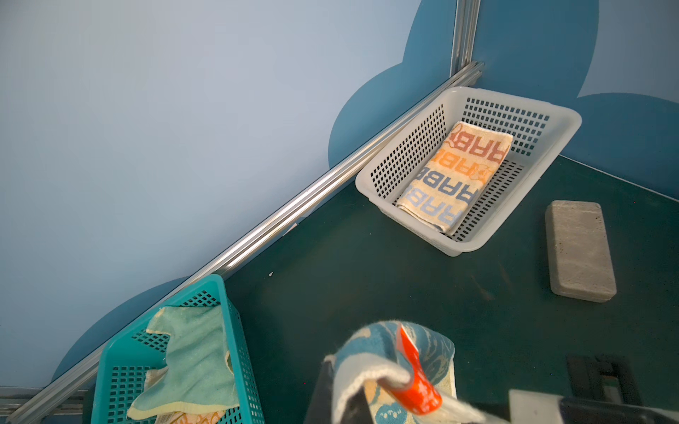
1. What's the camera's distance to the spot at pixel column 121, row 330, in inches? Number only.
17.5
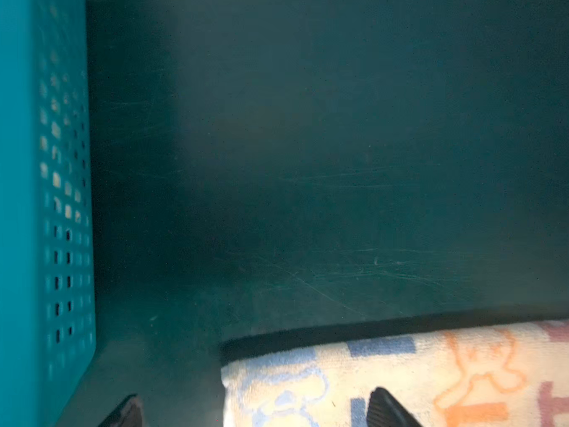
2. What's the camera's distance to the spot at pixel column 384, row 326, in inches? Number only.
7.5
